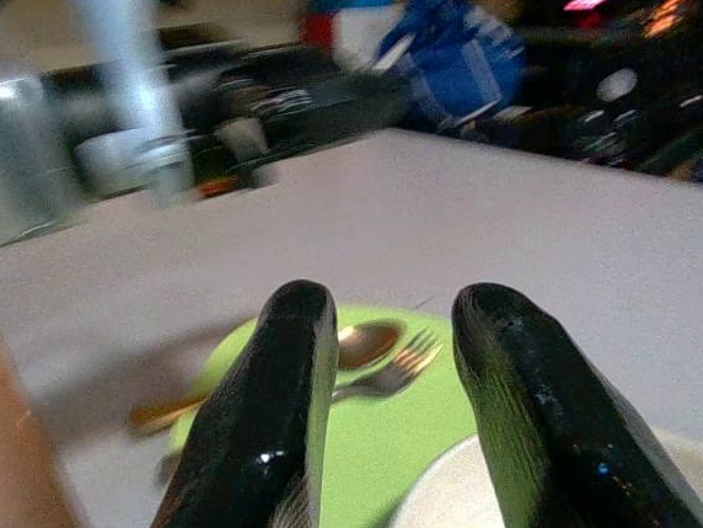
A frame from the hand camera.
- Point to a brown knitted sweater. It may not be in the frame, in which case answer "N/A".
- N/A
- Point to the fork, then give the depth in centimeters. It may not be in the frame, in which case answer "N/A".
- (395, 371), 32.0 cm
